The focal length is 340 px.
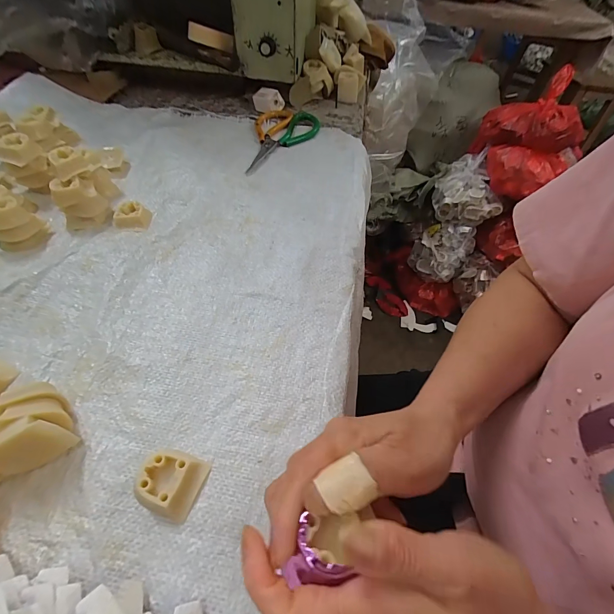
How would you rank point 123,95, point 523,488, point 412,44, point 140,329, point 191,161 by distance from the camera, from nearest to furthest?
point 523,488, point 140,329, point 191,161, point 123,95, point 412,44

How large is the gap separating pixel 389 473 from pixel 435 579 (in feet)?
0.137

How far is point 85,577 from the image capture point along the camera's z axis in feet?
0.697

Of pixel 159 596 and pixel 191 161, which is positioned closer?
pixel 159 596

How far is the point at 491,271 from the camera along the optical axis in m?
1.105

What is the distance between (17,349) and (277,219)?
289 millimetres

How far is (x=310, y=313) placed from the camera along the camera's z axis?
0.337 m

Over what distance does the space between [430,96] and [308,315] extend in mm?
1188

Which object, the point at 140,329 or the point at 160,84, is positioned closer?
the point at 140,329

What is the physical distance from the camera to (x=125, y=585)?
0.656 feet

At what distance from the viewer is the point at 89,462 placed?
0.817 ft

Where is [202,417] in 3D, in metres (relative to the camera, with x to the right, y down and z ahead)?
(-0.084, 0.089, 0.275)

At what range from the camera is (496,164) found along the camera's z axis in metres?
1.043

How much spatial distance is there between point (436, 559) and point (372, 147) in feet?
3.490

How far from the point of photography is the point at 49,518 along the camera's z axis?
23.0 cm

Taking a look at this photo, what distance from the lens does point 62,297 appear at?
1.097 ft

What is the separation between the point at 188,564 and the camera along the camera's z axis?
21.8 centimetres

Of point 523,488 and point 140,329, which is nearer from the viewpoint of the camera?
point 523,488

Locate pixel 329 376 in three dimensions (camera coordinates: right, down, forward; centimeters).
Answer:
(2.0, 6.0, 29.8)

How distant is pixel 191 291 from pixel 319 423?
185 millimetres

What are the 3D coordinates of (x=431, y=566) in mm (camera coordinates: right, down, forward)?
(50, 103, 137)

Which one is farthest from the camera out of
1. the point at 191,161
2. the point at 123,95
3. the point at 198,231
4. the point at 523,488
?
the point at 123,95

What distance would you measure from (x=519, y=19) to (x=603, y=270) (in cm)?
157.3
